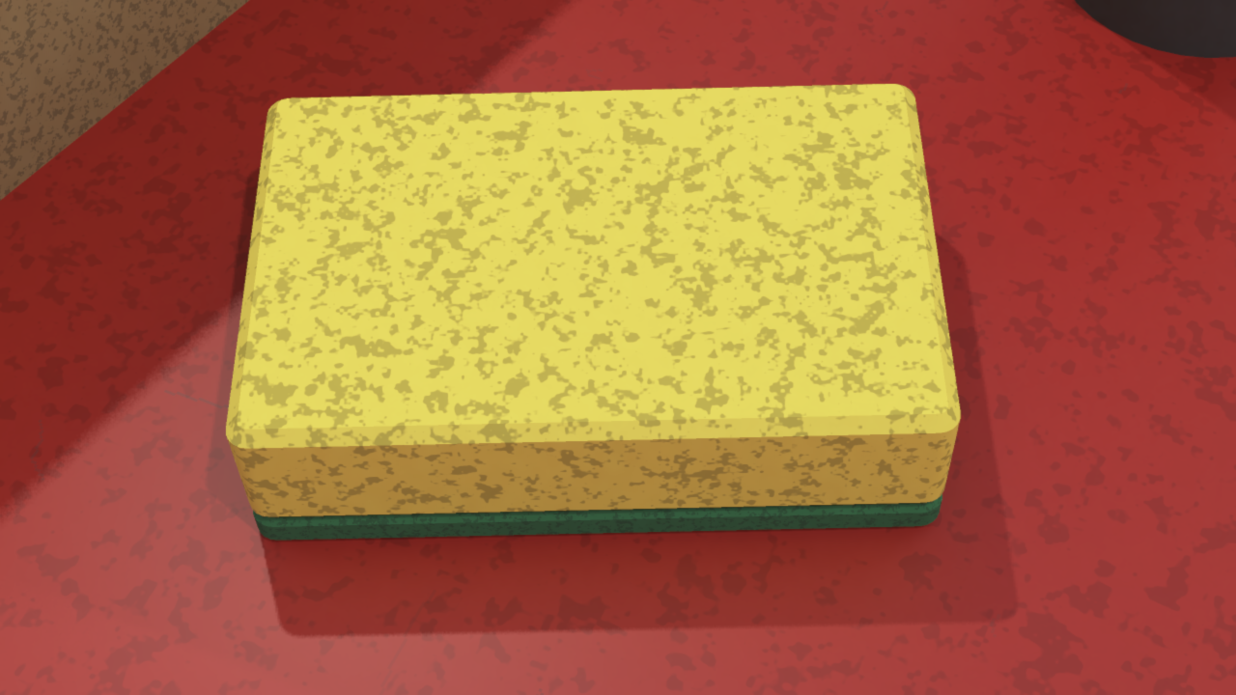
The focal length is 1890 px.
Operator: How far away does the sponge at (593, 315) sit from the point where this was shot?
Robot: 0.283 m
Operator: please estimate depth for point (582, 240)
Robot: 0.292 m
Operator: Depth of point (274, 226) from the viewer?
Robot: 0.295 m
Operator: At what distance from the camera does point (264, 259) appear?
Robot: 0.291 m
